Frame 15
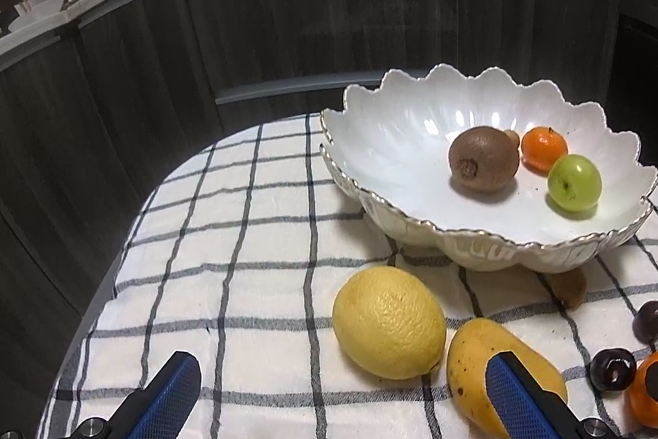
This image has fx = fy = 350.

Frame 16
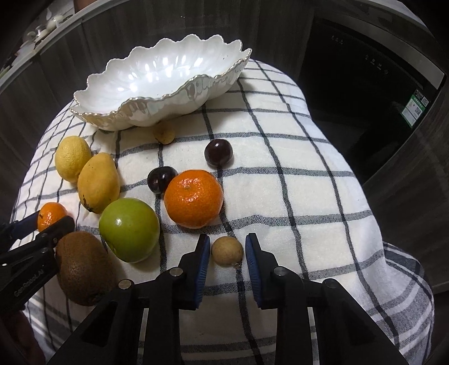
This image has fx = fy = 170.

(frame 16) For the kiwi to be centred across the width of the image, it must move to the right.
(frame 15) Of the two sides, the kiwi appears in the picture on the right.
